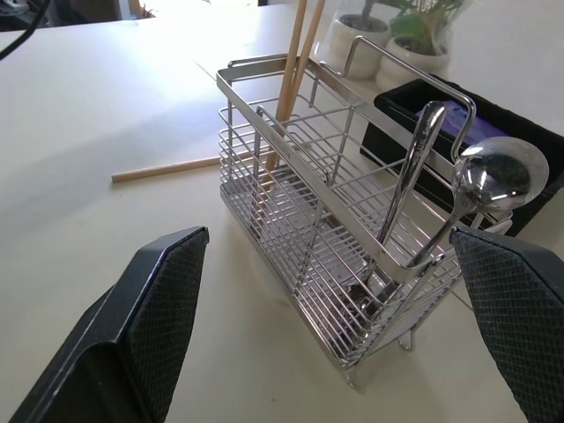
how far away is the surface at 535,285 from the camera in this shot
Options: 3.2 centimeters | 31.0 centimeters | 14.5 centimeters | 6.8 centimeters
6.8 centimeters
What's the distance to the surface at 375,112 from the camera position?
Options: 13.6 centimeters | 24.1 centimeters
24.1 centimeters
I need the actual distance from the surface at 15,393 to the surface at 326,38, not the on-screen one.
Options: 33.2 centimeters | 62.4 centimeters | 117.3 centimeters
62.4 centimeters
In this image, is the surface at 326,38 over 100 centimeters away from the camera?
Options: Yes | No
No
